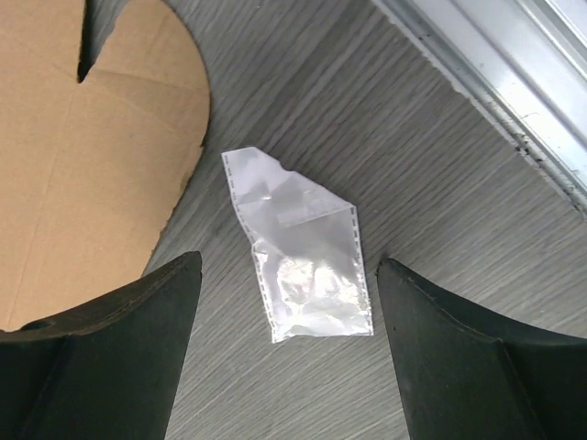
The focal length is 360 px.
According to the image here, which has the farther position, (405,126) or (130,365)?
(405,126)

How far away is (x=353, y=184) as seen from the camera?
0.141 metres

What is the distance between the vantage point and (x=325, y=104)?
13.2 cm

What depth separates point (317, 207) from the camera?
0.144 metres

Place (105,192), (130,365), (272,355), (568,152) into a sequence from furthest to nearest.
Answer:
(272,355)
(105,192)
(568,152)
(130,365)

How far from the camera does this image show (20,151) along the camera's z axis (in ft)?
0.516

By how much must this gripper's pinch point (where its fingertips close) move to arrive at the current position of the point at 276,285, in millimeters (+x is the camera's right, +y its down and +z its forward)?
(-5, 11, 11)

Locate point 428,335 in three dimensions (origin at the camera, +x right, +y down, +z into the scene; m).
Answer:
(0.035, 0.031, 0.094)

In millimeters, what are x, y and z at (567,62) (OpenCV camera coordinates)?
(86, -50, 113)

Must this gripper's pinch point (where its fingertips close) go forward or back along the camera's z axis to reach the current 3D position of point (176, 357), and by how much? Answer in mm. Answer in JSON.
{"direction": "back", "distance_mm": 28}

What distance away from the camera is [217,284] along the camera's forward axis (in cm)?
17.3

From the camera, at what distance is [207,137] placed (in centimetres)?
14.4

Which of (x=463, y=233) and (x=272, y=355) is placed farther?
(x=272, y=355)

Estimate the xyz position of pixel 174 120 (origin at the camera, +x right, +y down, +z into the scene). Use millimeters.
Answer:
(-46, -38, 138)

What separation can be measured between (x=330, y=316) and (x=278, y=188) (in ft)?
0.207

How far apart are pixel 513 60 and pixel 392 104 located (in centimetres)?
4.0

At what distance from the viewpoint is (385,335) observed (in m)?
0.167

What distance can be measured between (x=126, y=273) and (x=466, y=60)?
17.0 cm

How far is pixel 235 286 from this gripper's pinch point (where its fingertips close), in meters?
0.037

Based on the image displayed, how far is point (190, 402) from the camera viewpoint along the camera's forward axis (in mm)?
211

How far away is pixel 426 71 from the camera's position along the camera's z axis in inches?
4.78

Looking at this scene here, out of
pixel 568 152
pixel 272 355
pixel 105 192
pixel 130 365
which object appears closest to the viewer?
pixel 130 365

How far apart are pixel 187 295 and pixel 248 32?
98mm

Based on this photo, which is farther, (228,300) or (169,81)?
(228,300)

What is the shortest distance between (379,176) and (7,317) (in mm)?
222

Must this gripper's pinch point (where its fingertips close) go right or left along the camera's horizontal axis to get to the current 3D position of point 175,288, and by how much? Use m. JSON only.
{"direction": "left", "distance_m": 0.037}

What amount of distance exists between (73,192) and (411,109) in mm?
148
